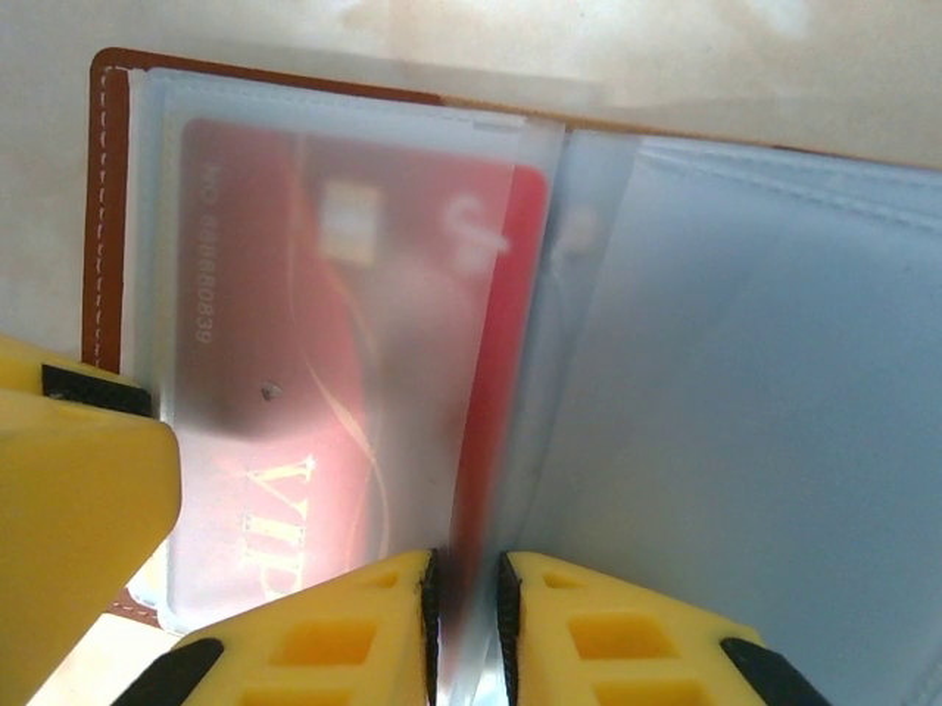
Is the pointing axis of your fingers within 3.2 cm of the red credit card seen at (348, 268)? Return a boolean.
false
